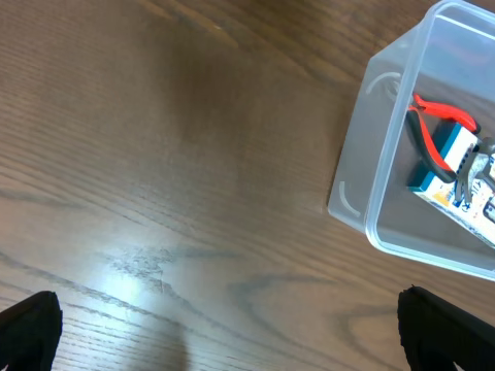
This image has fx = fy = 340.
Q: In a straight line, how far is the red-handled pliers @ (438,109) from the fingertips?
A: I'd put it at 328mm.
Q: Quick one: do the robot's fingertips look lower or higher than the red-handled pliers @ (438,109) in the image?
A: The robot's fingertips are lower in the image.
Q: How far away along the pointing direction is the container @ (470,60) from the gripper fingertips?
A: Roughly 244mm ahead of the tips.
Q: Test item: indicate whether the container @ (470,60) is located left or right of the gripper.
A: Confirmed: right.
